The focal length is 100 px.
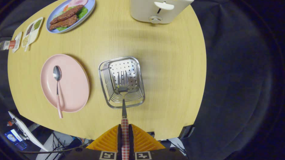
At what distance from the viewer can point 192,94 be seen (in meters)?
0.318

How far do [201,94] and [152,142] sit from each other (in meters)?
0.323

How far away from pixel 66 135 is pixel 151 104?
5.585 ft

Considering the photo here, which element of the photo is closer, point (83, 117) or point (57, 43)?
point (57, 43)

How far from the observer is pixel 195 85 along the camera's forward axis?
0.312m

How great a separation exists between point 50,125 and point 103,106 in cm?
36.8

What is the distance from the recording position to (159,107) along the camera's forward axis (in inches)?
12.08

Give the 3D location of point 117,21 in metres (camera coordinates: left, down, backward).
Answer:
(0.065, -0.202, -0.231)

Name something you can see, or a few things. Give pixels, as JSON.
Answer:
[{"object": "wire cutlery holder", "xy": [139, 93]}, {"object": "checked-handled steel fork", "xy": [123, 93]}]

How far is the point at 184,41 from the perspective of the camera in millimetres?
275

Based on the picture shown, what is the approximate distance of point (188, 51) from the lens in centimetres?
28.3

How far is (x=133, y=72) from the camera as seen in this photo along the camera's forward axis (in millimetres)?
257

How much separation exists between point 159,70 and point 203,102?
0.254 metres

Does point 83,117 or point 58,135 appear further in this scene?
point 58,135

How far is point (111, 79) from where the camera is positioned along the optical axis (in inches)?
9.85

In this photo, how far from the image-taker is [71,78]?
0.240 m

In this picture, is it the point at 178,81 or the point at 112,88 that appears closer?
the point at 112,88

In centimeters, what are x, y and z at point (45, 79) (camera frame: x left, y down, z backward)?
(33.4, -0.5, -21.2)
